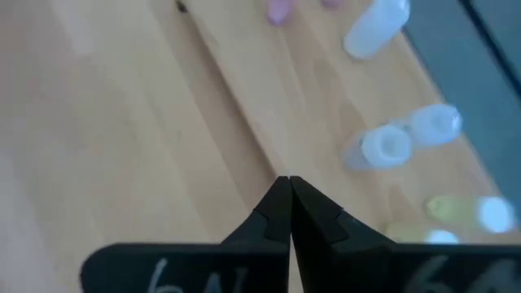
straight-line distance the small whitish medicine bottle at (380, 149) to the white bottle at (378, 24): 109 mm
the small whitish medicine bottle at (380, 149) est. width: 32 mm
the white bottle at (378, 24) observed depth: 222 mm
